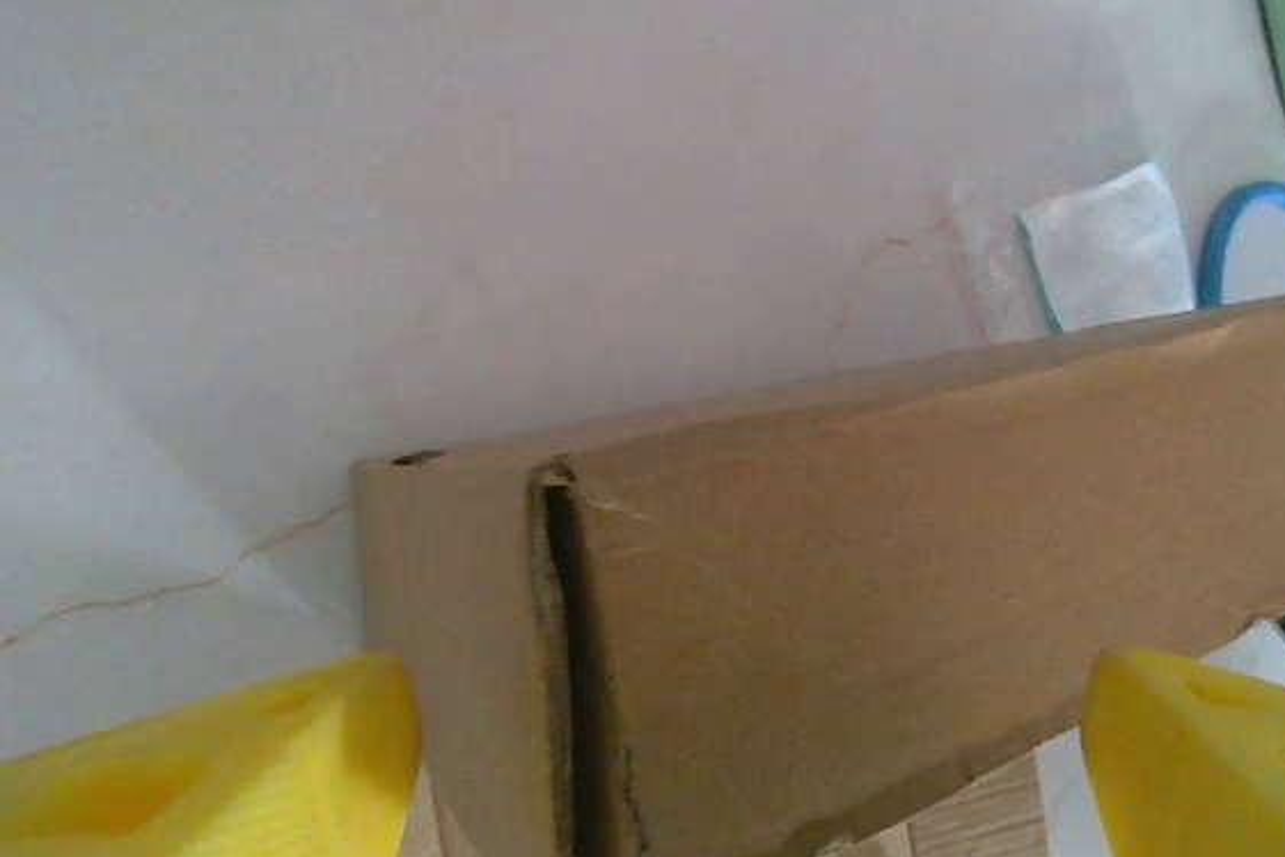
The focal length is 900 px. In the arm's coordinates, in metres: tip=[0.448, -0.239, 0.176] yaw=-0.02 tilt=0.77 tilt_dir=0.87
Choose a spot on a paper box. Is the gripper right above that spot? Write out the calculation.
Paper box: pixel (715, 638)
Going straight down, the gripper lands at: (742, 695)
Offset right in the picture ≈ -0.003 m
Offset up in the picture ≈ 0.006 m
Picture right, in the arm's axes = (cos(yaw), sin(yaw)) = (cos(-0.02), sin(-0.02)) = (1.000, -0.020)
Picture up, in the arm's axes = (-sin(yaw), cos(yaw)) = (0.020, 1.000)
Move = offset right × picture right + offset up × picture up = -0.003 × (1.000, -0.020) + 0.006 × (0.020, 1.000) = (-0.003, 0.006) m
Goal = tip + move = (0.448, -0.239) + (-0.003, 0.006) = (0.445, -0.233) m
Distance to move = √((-0.003)² + 0.006²) = 0.007 m
Lined up (within 0.02 m)? 0.007 < 0.02, so yes
